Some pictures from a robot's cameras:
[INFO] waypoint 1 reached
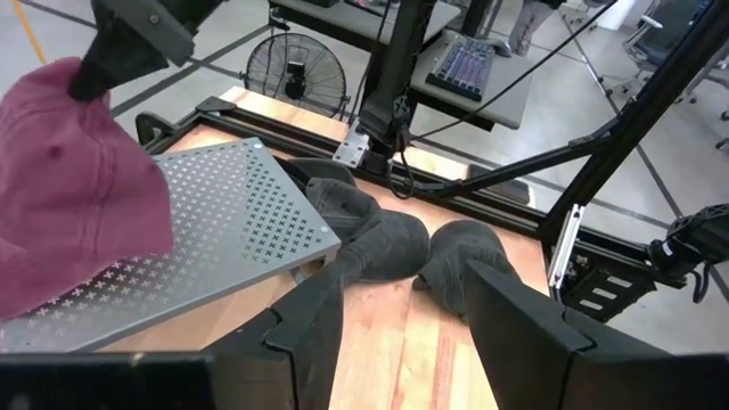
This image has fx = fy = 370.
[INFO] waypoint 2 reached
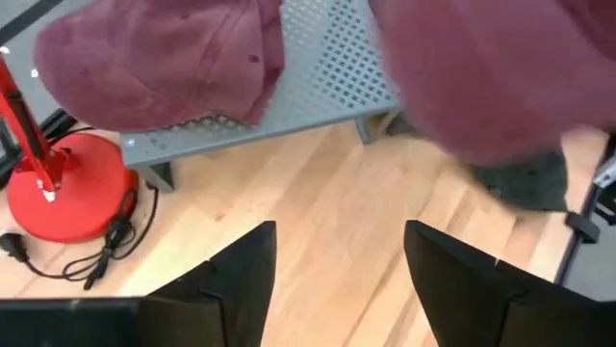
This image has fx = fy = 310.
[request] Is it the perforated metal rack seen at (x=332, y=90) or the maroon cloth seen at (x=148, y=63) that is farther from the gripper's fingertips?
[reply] the perforated metal rack
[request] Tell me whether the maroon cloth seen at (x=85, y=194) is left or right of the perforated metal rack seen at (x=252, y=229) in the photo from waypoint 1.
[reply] left
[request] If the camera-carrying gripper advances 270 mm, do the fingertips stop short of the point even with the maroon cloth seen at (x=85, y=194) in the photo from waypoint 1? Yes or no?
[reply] no
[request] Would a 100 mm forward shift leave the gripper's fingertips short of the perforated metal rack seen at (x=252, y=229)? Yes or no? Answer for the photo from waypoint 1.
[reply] yes
